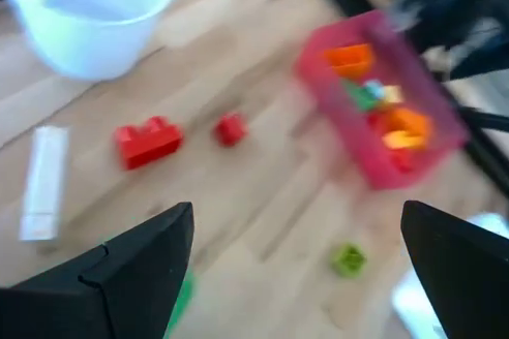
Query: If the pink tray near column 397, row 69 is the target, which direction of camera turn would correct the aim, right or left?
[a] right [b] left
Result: a
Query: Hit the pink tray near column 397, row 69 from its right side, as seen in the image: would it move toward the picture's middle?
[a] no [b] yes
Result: b
